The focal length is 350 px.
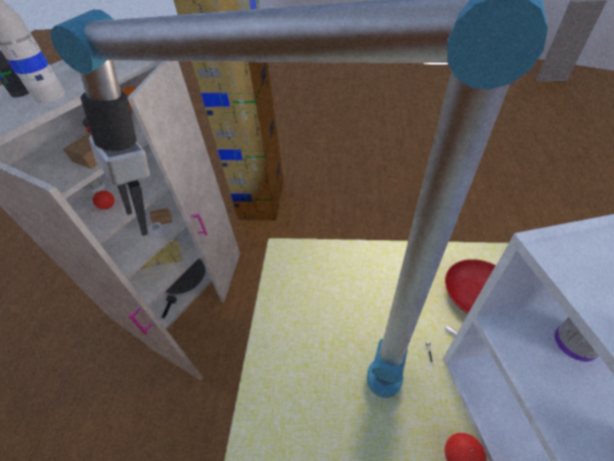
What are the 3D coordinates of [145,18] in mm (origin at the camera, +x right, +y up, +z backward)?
(-179, 236, -390)

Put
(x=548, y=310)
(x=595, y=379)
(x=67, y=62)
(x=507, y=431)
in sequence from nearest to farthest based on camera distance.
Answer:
(x=67, y=62), (x=595, y=379), (x=548, y=310), (x=507, y=431)

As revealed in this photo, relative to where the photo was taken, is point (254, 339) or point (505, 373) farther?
point (254, 339)

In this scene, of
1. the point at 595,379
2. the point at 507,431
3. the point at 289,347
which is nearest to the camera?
the point at 595,379

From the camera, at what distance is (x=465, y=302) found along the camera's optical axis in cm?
88.7

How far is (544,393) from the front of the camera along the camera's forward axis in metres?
0.53

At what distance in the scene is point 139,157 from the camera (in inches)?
21.59

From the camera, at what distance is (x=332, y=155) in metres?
2.40

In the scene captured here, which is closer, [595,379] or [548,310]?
[595,379]

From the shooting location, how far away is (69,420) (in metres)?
1.36

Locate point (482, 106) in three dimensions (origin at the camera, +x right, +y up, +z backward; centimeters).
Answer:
(13.4, 9.5, -26.7)

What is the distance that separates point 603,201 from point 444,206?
2240 millimetres

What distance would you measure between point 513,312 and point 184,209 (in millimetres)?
1026

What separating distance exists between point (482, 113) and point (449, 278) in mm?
714

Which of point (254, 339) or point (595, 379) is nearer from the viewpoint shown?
point (595, 379)

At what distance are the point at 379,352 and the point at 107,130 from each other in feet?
1.98

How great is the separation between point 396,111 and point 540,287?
241.5 centimetres

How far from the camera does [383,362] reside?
0.66 m

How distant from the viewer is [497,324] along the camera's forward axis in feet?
2.00

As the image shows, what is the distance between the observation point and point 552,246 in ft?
1.51

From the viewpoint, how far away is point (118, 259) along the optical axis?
134.0cm

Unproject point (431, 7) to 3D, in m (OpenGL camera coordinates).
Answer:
(0.088, 0.158, -0.247)

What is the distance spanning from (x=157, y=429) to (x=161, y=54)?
4.545 feet
